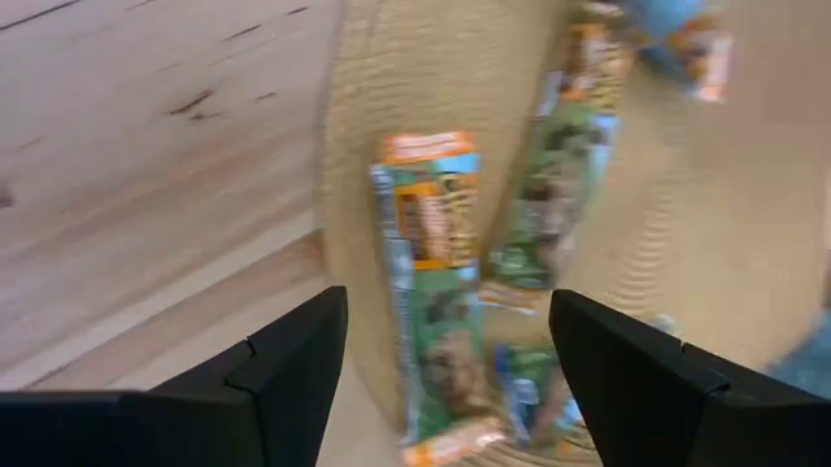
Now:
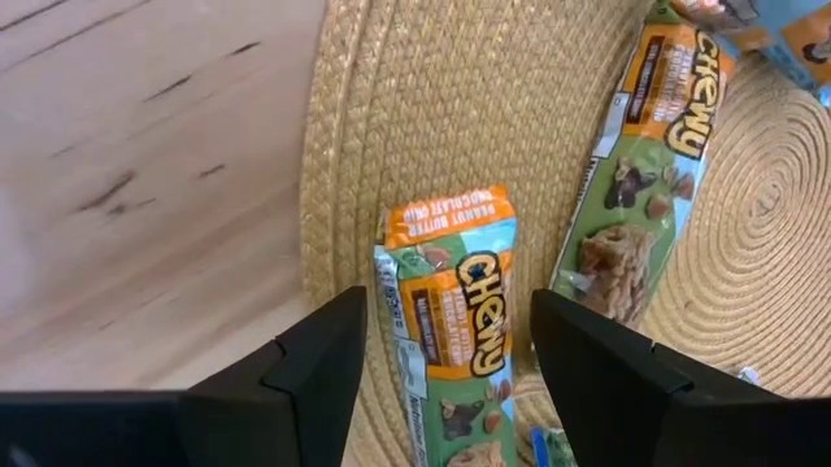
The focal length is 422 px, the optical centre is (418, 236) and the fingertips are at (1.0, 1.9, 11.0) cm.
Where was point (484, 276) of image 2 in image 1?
[456, 189]
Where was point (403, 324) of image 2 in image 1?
[394, 225]
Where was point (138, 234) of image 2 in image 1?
[208, 138]
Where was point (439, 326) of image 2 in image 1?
[421, 224]
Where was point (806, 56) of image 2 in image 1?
[681, 58]
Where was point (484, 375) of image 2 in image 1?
[455, 267]
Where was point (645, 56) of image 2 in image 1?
[570, 44]
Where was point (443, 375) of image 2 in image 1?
[423, 266]
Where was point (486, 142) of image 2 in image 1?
[458, 97]
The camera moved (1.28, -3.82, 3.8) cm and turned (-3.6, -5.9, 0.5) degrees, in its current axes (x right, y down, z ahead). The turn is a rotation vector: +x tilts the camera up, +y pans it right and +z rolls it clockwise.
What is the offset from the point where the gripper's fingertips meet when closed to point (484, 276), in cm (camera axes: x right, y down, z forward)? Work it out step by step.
Same point in image 1: (456, 189)
Lens distortion: small
Without the rotation = (456, 189) rotated by (3.6, 5.9, -0.5) degrees = (500, 160)
Shift in y = 160 − 276 = -116 px
Pixels from centre = 160 − 236 = -76 px
Depth = (focal length × move down − pixels from centre × move ahead) ÷ shift = (422 × (-3.82) − (-76) × 3.8) ÷ (-116) = (-1612.04 − (-288.8)) ÷ (-116) = -1323.24 ÷ (-116) = 11.4 cm
Right of the camera = (x − centre x) × depth ÷ focal length = (484 − 418) × 11.4 ÷ 422 = 1.8 cm
Down from the camera = (y − centre y) × depth ÷ focal length = (276 − 236) × 11.4 ÷ 422 = 1.1 cm
From the fingertips = (right, down, depth) − fingertips = (1.8, 1.1, 11.4) − (1.0, 1.9, 11.0) = (0.8, -0.8, 0.4) cm
Would the fingertips close on that exact spot? maybe
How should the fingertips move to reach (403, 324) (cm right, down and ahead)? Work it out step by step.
Same point in image 1: (394, 225)
Lens distortion: small
Without the rotation = (394, 225) rotated by (3.6, 5.9, -0.5) degrees = (437, 198)
Shift in y = 198 − 324 = -126 px
Pixels from centre = 198 − 236 = -38 px
Depth = (focal length × move down − pixels from centre × move ahead) ÷ shift = (422 × (-3.82) − (-38) × 3.8) ÷ (-126) = (-1612.04 − (-144.4)) ÷ (-126) = -1467.64 ÷ (-126) = 11.6 cm
Right of the camera = (x − centre x) × depth ÷ focal length = (403 − 418) × 11.6 ÷ 422 = -0.4 cm
Down from the camera = (y − centre y) × depth ÷ focal length = (324 − 236) × 11.6 ÷ 422 = 2.4 cm
From the fingertips = (right, down, depth) − fingertips = (-0.4, 2.4, 11.6) − (1.0, 1.9, 11.0) = (-1.4, 0.5, 0.6) cm
Would the fingertips close on that exact spot? maybe
